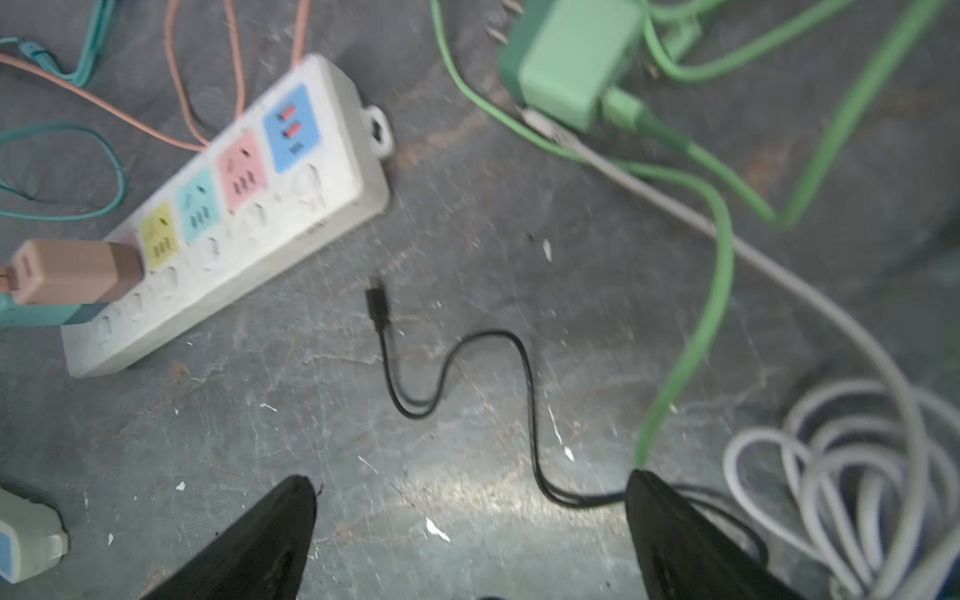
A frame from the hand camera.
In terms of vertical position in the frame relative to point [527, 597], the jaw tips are further up.
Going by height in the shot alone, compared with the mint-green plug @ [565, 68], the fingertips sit lower.
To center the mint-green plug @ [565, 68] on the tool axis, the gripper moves 4 cm right and 10 cm up.
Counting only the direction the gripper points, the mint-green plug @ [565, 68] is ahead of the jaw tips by 9 cm.
